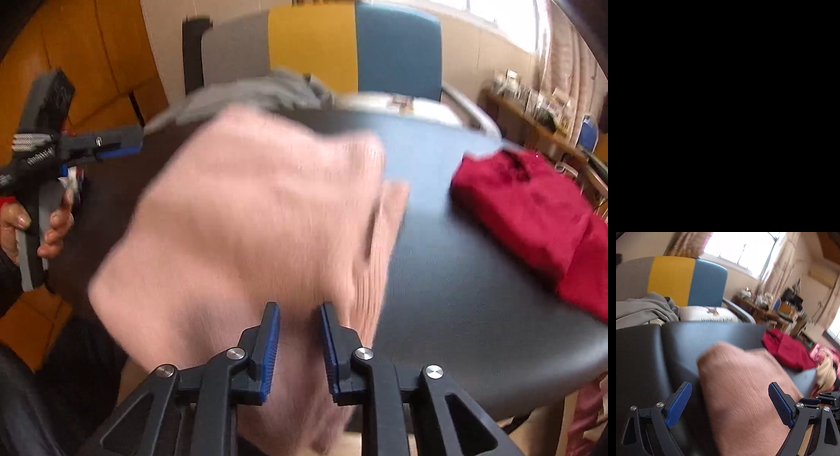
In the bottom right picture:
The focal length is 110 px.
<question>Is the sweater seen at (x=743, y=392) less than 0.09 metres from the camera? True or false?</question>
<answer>False.</answer>
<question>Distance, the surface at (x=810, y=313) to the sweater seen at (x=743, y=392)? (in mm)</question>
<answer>3183</answer>
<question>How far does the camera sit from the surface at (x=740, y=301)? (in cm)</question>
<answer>144.7</answer>
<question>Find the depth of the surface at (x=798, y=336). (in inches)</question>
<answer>93.0</answer>
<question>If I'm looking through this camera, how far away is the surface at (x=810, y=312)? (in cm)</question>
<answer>217.7</answer>
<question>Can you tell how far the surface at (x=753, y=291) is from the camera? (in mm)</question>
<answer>1599</answer>
